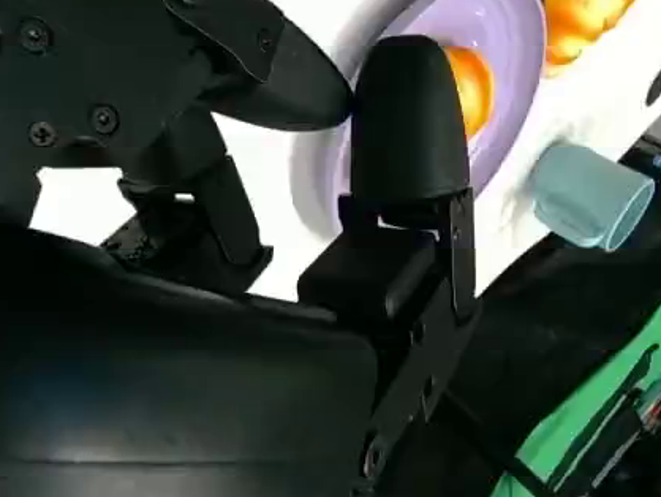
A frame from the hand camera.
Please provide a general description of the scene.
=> A black robotic gripper with rounded fingers occupies much of the view above a white surface. Beyond it are a light purple dish holding an orange item, another orange item near the top edge, and a light blue mug lying on its side. Dark material and a green area appear toward the lower right.
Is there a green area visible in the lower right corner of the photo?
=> Yes, there is.
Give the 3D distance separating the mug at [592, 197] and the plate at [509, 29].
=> Approximately 8.4 inches.
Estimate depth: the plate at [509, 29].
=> Approximately 15.1 inches.
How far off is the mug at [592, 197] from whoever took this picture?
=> Approximately 20.9 inches.
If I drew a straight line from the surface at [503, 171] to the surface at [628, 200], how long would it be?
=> Approximately 4.4 inches.
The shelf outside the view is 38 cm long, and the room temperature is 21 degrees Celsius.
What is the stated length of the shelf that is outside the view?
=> The stated length of the shelf is 38 cm.
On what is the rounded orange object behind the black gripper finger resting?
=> It is resting on the purple dish.
